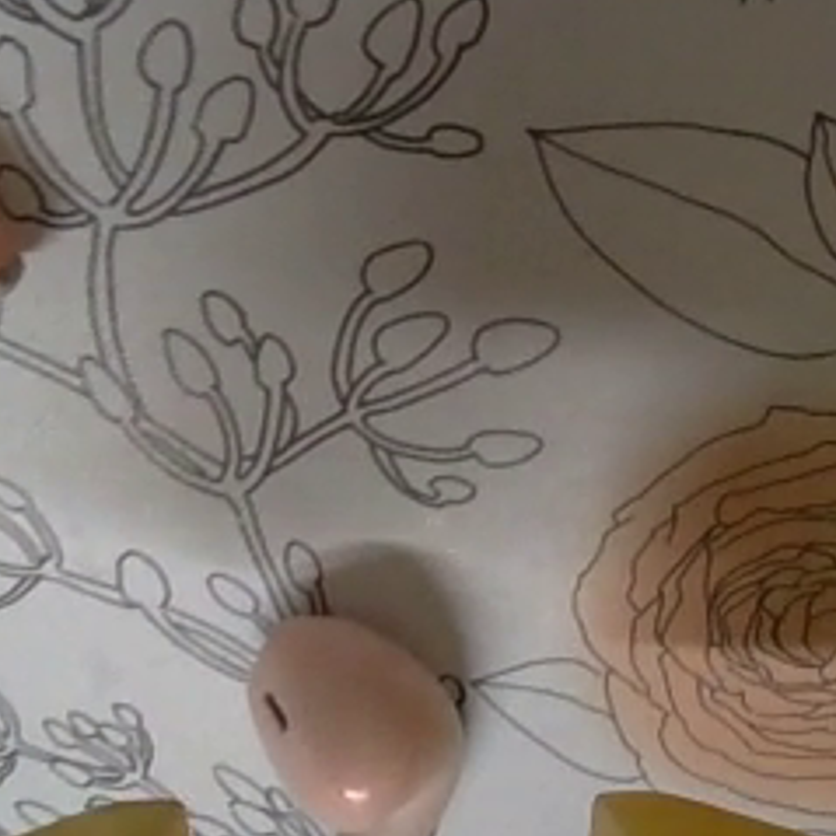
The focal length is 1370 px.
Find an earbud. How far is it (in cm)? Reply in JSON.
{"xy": [358, 725], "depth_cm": 10.3}
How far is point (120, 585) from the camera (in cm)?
11.2
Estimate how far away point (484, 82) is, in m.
0.087
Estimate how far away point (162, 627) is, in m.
0.113
